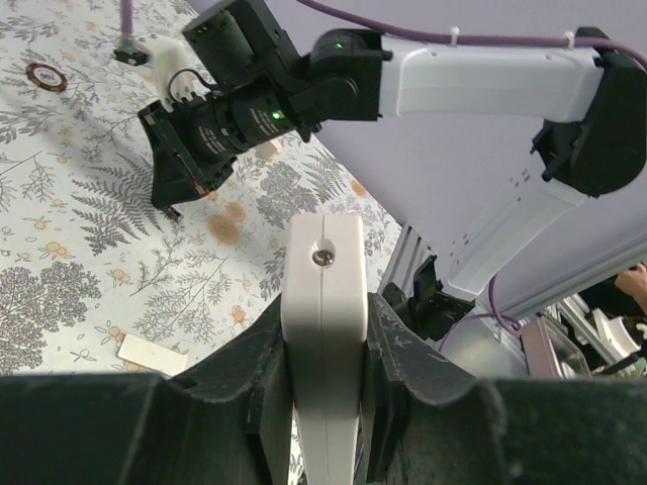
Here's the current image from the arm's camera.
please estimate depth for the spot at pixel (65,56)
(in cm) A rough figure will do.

54 cm

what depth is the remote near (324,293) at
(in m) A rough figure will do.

0.10 m

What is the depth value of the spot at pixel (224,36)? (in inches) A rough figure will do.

14 in

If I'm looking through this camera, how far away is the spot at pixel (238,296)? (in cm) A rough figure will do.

51 cm

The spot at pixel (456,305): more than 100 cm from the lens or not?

nope

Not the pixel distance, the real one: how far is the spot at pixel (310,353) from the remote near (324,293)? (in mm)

16 mm

